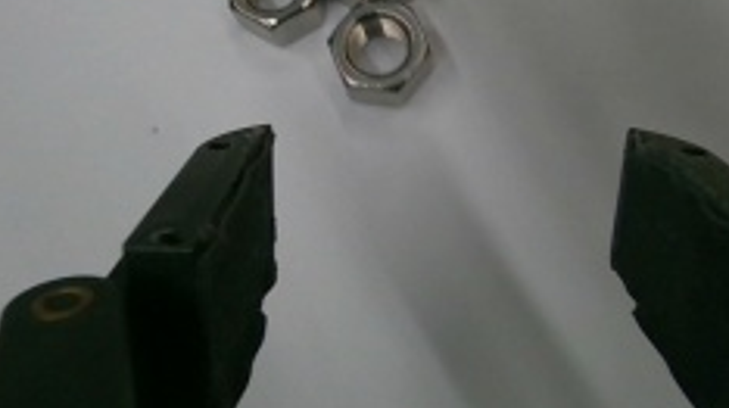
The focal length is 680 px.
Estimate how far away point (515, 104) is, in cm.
15.3
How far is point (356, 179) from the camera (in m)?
0.153
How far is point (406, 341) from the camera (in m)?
0.143
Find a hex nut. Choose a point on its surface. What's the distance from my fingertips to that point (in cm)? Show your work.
Where the fingertips would meet: at (432, 176), depth ≈ 11.2 cm
Hex nut: at (372, 23), depth ≈ 15.6 cm
Ahead = object depth - fingertip depth = 15.6 - 11.2 = 4.4 cm
Right of the fingertips ≈ -1.0 cm
Down from the fingertips ≈ -3.2 cm
Total distance = √(ahead² + right² + down²) = √(4.4² + (-1.0)² + (-3.2)²) = 5.5 cm
